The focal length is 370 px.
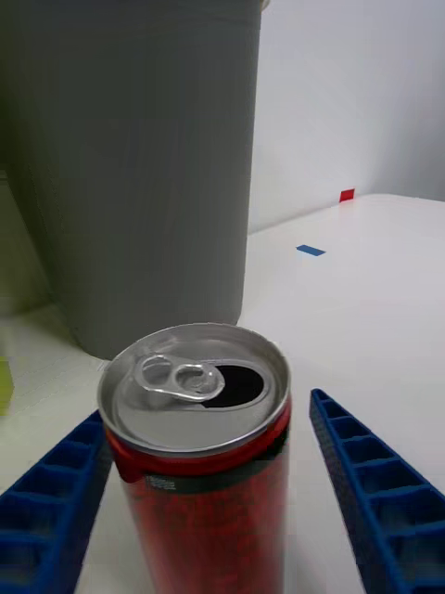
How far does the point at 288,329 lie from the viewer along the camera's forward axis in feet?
1.012

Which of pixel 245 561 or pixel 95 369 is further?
pixel 95 369

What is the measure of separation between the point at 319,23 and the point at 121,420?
0.585 m

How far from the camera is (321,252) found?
1.490 ft

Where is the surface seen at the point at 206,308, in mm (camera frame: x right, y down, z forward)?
(-11, 7, 277)

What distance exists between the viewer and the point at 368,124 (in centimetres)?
62.6

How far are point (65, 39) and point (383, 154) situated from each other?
0.653m

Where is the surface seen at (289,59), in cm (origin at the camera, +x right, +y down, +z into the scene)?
(9.0, -31.5, 47.6)

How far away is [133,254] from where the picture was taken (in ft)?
0.765

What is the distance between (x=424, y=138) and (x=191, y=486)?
2.840 ft

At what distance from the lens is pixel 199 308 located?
0.895ft

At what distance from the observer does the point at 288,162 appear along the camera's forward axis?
1.782 feet

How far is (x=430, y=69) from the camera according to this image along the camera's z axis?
665 millimetres

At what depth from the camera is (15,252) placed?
342mm

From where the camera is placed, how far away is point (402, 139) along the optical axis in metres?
0.703

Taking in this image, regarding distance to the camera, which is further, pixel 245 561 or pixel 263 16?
pixel 263 16

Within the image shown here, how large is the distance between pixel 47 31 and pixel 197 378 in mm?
174

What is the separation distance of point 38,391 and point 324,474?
19.8 cm

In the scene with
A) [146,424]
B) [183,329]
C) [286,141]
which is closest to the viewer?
[146,424]

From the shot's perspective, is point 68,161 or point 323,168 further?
point 323,168

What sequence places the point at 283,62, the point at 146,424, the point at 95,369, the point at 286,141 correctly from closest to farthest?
the point at 146,424 → the point at 95,369 → the point at 283,62 → the point at 286,141

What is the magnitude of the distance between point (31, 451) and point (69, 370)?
75 millimetres

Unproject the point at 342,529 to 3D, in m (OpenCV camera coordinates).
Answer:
(0.054, 0.103, 0.161)
